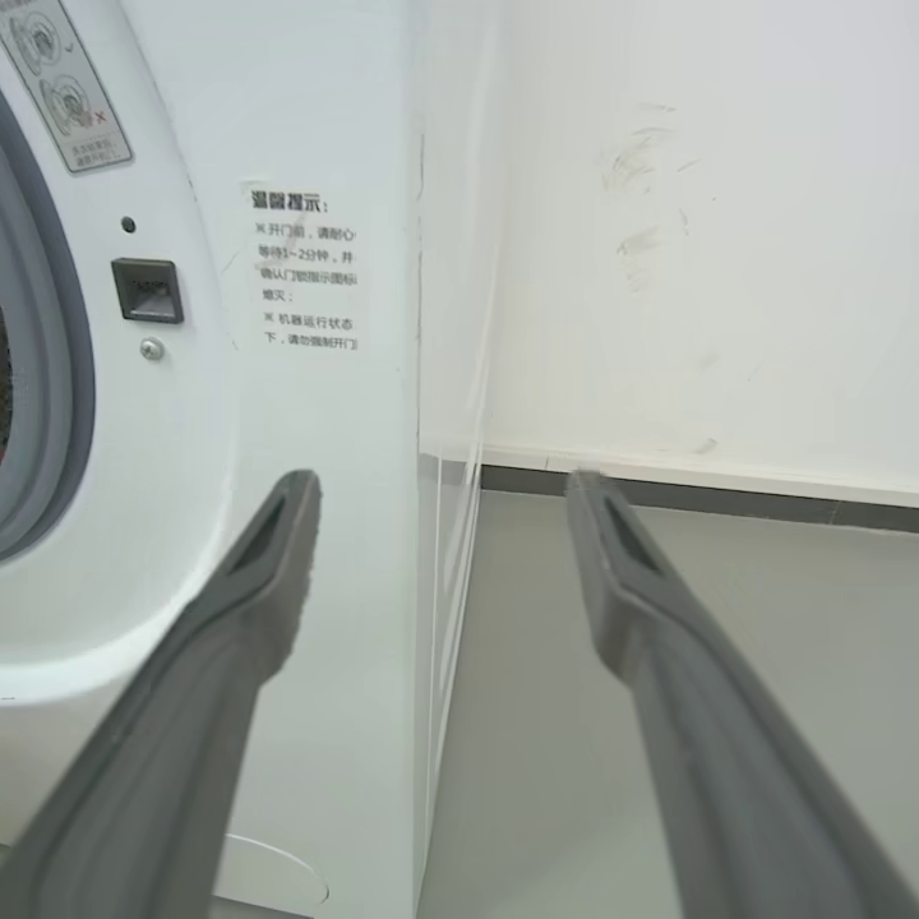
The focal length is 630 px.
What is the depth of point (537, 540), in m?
0.853
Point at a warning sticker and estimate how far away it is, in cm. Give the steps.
Position in the image: (309, 282)
Endpoints: (300, 188), (315, 351)
Size in the image = √((315 − 300)² + (351 − 188)²) = 164 px
Actual size ≈ 4.8 cm
Depth = focal length × actual size / size in the image = 630 × 4.8 / 164 = 18.4 cm
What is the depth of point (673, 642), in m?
0.077
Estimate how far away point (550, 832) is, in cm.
52.9
